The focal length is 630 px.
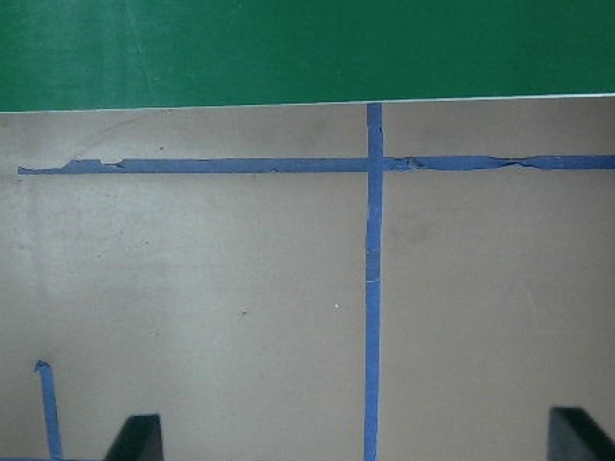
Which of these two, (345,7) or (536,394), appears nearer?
(345,7)

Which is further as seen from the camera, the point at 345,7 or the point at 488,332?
the point at 488,332

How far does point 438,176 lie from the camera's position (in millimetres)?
431

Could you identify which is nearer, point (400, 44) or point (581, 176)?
point (400, 44)

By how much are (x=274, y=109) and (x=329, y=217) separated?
0.274 feet

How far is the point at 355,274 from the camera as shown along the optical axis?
1.488 ft

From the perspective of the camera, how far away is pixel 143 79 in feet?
1.14

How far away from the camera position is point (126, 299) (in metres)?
0.47

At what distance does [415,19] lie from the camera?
33.2 centimetres

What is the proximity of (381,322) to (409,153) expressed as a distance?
0.12 metres

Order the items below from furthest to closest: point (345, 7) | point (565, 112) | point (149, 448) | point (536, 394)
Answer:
point (536, 394)
point (565, 112)
point (345, 7)
point (149, 448)

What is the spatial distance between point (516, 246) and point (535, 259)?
0.056 ft

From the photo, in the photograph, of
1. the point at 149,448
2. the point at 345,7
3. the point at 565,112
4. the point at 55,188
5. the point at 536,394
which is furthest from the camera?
the point at 536,394

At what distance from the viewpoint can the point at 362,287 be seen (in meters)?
0.46

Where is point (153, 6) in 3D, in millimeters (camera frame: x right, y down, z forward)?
(-83, -121, 336)

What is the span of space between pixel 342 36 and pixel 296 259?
0.17 metres

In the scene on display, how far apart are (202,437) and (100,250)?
0.17 metres

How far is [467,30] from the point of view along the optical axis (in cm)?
33.3

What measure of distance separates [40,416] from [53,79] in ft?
0.92

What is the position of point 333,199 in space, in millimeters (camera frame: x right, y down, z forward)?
(18, -21, 438)

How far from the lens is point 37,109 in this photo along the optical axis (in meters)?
0.35

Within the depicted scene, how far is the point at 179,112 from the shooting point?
1.395ft

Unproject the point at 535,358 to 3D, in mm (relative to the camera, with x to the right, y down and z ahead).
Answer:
(165, 92, 466)
